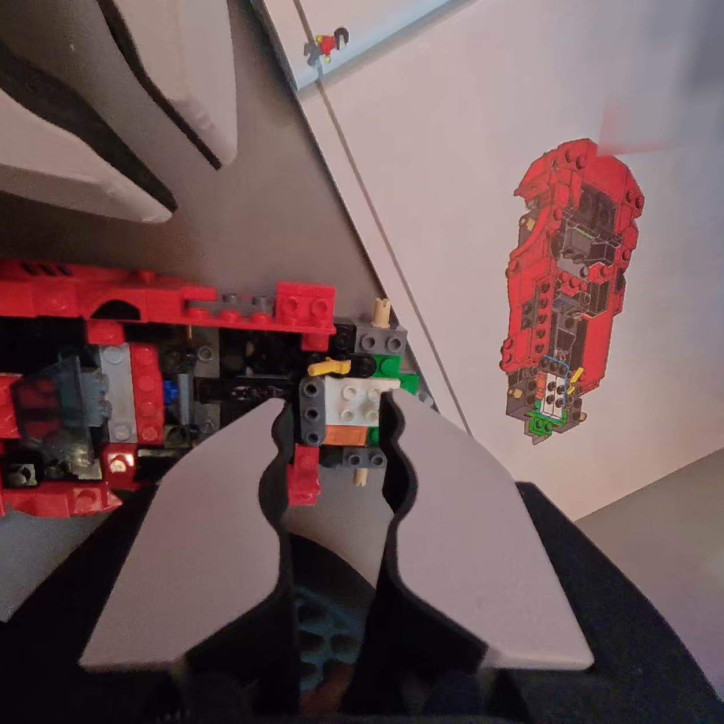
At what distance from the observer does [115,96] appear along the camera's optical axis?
0.128 m

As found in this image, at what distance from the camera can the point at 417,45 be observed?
0.452ft

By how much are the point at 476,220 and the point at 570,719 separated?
13.3cm

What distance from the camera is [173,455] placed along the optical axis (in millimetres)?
138

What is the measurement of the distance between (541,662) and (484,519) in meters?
0.027

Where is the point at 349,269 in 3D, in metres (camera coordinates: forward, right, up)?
(0.152, -0.004, 0.027)

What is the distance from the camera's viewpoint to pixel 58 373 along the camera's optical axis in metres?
0.113

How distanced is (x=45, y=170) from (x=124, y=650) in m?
0.073

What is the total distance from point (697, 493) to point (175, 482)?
0.223 meters

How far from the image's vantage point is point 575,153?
0.154 m

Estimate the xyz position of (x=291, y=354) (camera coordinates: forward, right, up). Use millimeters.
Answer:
(149, -23, 1)

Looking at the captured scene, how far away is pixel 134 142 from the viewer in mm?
131

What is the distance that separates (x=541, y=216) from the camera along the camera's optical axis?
158mm

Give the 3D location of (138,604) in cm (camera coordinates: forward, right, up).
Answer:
(6.3, -3.4, -3.7)

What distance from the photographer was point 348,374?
0.482ft

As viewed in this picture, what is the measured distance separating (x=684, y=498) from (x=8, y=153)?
0.254 m

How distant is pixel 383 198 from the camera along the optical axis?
14.6 centimetres
